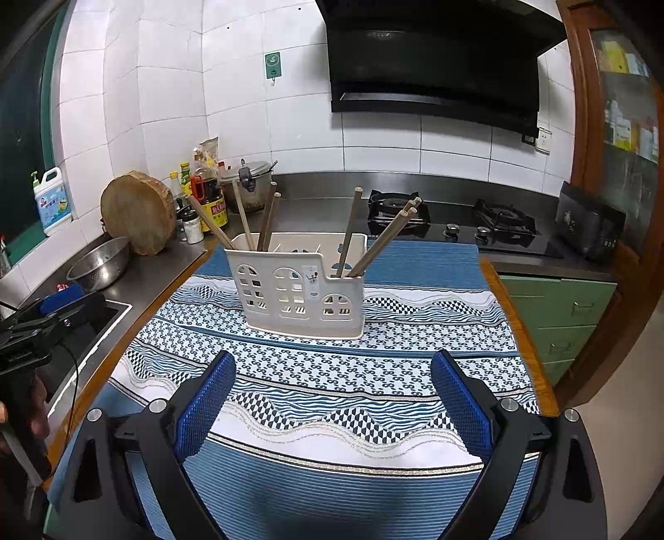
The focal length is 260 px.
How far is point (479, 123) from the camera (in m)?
0.752
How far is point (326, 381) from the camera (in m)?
0.322
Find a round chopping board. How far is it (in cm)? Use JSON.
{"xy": [137, 205], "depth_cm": 63.0}
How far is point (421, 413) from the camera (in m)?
0.268
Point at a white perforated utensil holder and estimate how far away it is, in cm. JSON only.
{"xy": [286, 289], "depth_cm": 34.1}
